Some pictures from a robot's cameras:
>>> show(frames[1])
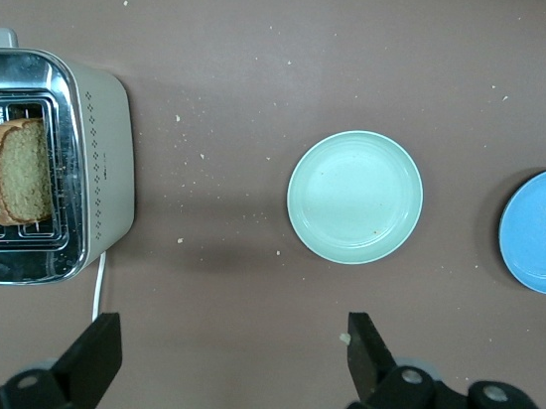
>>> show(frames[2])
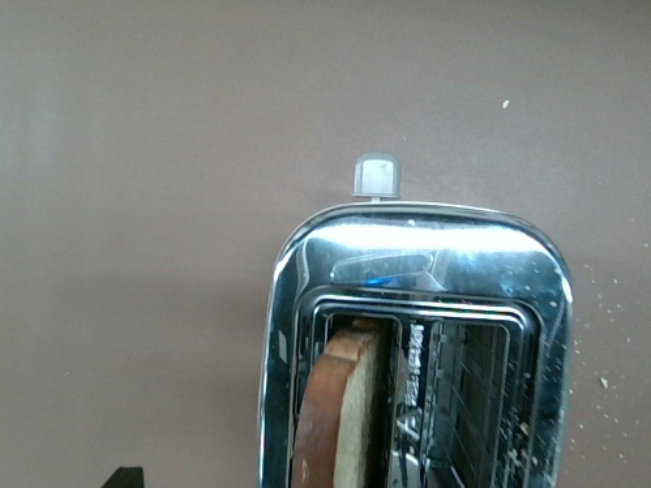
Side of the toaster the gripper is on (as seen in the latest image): left
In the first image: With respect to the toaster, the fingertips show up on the right side of the frame.
